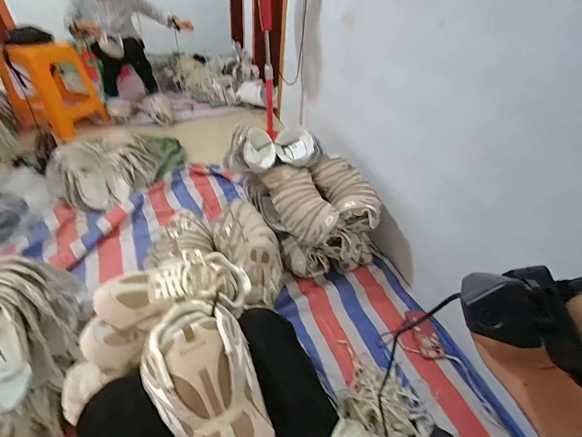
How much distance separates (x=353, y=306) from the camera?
37.61 inches

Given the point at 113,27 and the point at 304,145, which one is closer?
the point at 304,145

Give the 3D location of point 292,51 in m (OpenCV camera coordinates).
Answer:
(0.007, -0.983, 1.604)

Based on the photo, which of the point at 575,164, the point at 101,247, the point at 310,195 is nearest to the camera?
the point at 575,164

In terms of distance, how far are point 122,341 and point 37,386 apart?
352 mm

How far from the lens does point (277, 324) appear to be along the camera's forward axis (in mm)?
546

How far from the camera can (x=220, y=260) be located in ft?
1.766

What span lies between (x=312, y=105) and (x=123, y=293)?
1362mm

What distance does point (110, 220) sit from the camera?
43.17 inches

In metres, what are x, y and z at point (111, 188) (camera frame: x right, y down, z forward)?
(-0.843, -0.143, 1.278)

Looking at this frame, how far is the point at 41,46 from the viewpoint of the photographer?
4.596ft

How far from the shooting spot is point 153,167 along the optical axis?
4.414 feet

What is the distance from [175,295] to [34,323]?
1.320 ft

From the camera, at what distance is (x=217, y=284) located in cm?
48.9

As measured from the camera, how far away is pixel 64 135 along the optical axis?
62.16 inches

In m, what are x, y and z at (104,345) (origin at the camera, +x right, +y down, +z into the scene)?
(-0.303, 0.206, 0.443)

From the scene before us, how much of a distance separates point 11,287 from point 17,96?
61.30 inches

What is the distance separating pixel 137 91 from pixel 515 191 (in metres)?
2.346

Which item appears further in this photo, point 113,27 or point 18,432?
point 113,27

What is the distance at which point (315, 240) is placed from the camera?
859mm

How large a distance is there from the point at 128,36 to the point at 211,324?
7.410ft

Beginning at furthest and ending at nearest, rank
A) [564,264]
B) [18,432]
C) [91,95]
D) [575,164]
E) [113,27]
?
[113,27], [91,95], [18,432], [564,264], [575,164]

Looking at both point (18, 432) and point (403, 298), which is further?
point (403, 298)
